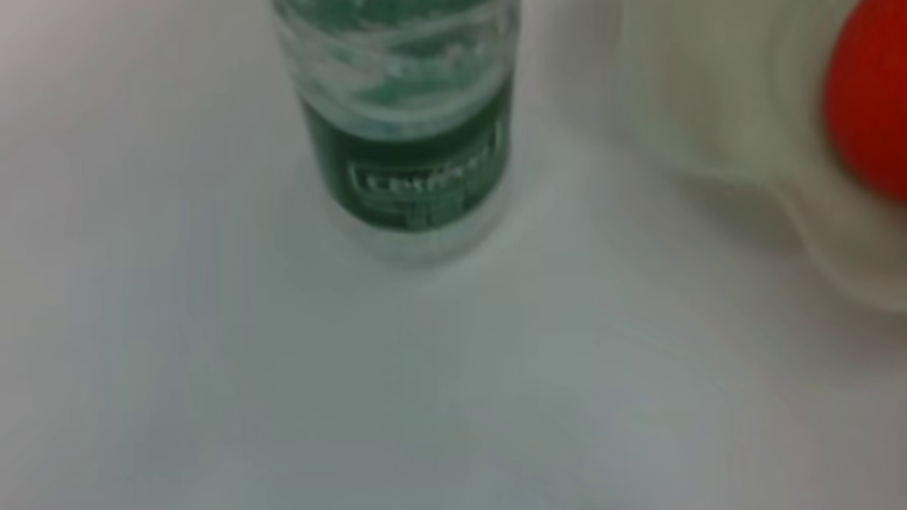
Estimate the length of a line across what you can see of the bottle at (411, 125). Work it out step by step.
True size ≈ 5.4 cm
Opposite edges: (306, 125), (511, 125)
Size in pixels = 511 − 306 = 205 px
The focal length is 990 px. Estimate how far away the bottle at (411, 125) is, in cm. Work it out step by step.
Distance from the camera = focal length × true size ÷ size in pixels = 990 × 5.4 ÷ 205 = 26.1 cm
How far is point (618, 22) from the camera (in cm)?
33.9
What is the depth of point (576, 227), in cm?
31.8
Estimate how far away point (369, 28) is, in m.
0.209
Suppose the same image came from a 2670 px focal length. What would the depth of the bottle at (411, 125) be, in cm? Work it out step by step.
Distance from the camera = focal length × true size ÷ size in pixels = 2670 × 5.4 ÷ 205 = 70.3 cm
